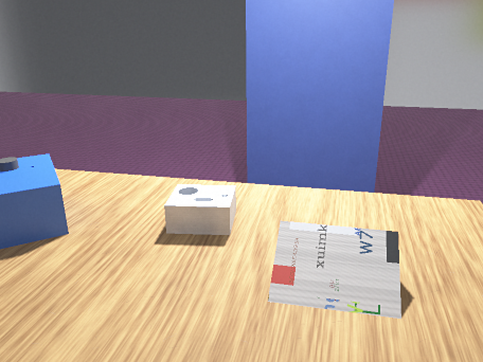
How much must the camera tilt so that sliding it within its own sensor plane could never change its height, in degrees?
69°.

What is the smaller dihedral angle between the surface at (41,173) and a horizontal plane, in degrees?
0°.

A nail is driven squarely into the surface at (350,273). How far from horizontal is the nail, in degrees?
57°.

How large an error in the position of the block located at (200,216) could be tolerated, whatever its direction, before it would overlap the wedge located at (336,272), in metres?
0.081 m.

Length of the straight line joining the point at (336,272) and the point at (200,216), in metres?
0.186 m.

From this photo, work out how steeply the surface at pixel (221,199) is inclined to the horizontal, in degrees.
1°.

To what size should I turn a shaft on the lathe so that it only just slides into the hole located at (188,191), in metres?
0.027 m.

